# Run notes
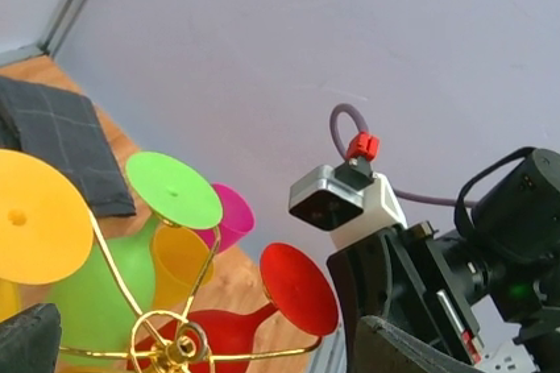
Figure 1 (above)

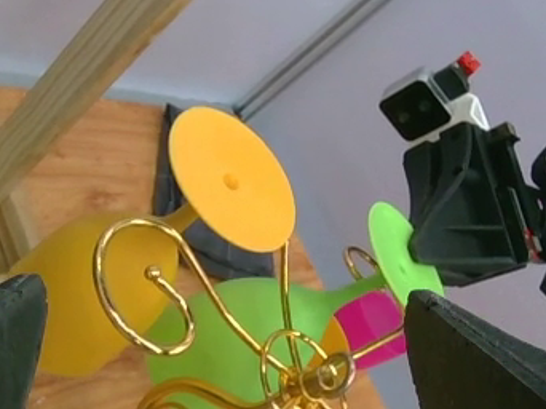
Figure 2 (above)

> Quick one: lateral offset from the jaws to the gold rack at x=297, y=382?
Right: 0.033 metres.
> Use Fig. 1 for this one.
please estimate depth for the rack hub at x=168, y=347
0.289 metres.
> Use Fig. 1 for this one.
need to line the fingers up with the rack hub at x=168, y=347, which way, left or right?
Left.
